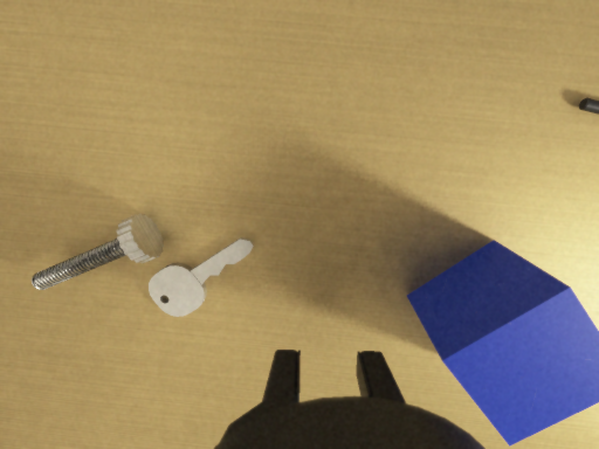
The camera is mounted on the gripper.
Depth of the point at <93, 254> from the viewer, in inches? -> roughly 5.2 in
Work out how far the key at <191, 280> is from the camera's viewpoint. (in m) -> roughly 0.143 m
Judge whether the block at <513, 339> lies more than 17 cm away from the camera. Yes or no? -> no
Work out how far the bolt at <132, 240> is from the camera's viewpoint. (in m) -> roughly 0.122 m
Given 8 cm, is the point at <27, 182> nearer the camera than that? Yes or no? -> no
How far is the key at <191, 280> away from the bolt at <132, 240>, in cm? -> roughly 3.2 cm
